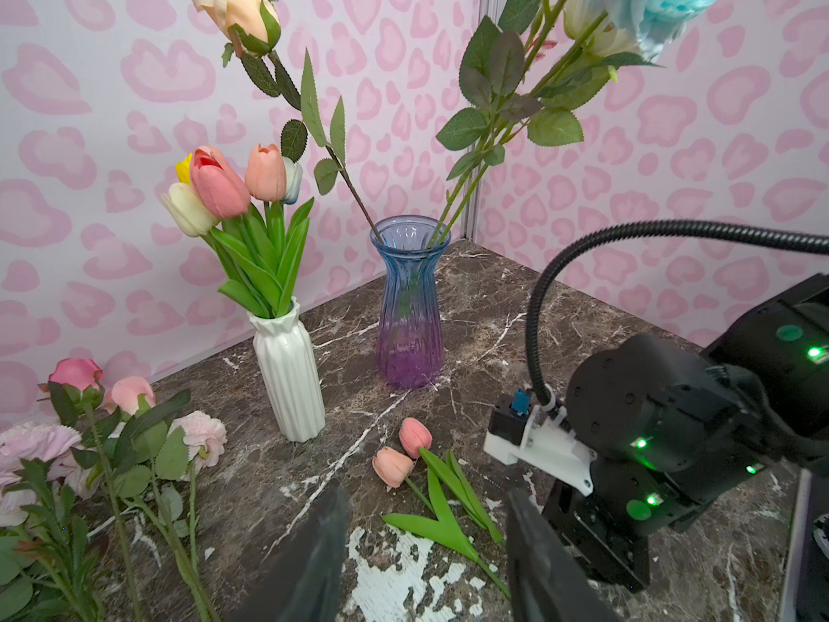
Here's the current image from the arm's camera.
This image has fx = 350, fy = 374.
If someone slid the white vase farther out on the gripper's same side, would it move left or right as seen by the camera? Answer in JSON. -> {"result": "left"}
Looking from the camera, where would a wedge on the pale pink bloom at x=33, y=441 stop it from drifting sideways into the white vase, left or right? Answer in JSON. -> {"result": "right"}
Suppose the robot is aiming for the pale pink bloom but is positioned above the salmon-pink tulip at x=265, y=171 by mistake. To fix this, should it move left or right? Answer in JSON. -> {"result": "left"}
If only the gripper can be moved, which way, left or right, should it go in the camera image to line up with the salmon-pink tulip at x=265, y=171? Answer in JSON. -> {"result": "left"}
